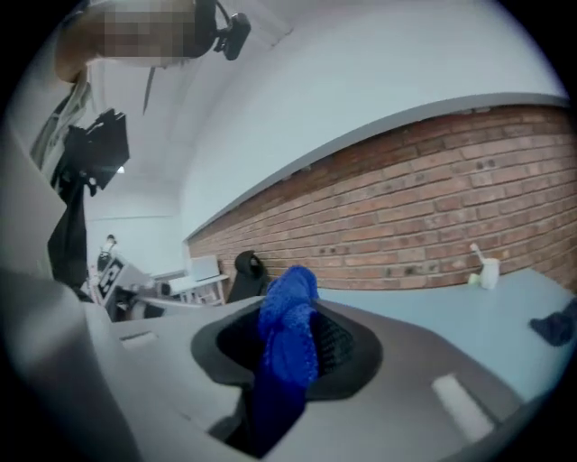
Prompt: The spot at pixel (278, 132) and the spot at pixel (267, 113): distance?
Options: 13.6 cm | 21.8 cm | 8.5 cm
Response: 21.8 cm

Prompt: Need depth of the spot at pixel (298, 207) from the camera.
Options: 48.0 cm | 79.2 cm | 29.1 cm
Response: 79.2 cm

Prompt: Taking depth into account, what's the distance between the spot at pixel (289, 127) and the spot at pixel (298, 207)?
Options: 43.9 cm | 23.8 cm | 12.9 cm
Response: 43.9 cm

